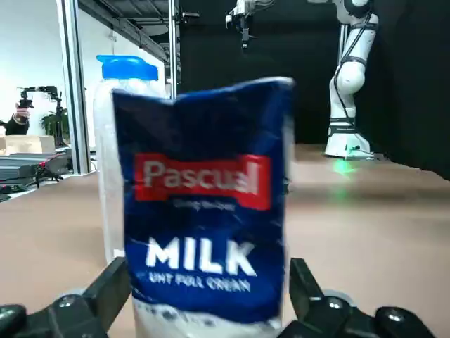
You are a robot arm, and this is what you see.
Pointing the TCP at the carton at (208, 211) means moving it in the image up.
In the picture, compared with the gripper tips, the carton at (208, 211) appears higher.
